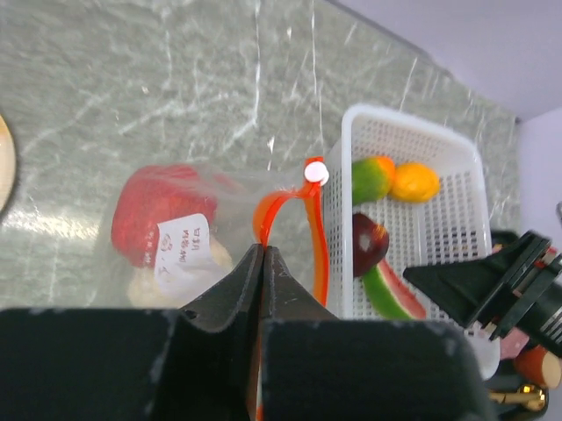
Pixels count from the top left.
Which is closer to where the photo was taken from, the surface at <209, 370> or the surface at <20, 110>?
=> The surface at <209, 370>.
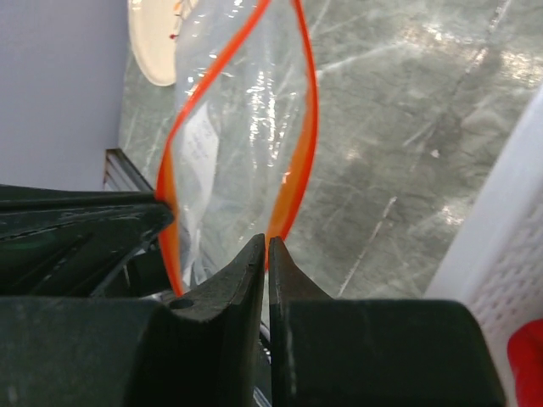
Which is closer to where the photo was taken from, the surface at <97, 130> or the surface at <8, 136>?
=> The surface at <8, 136>.
